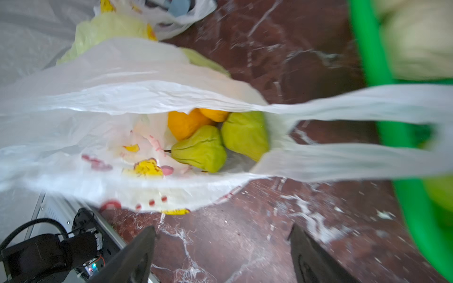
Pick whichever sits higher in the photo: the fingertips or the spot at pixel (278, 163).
the spot at pixel (278, 163)
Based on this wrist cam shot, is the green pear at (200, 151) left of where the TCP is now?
yes
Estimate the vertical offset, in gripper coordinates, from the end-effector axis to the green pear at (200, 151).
0.8 inches down
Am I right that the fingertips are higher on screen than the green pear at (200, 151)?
no
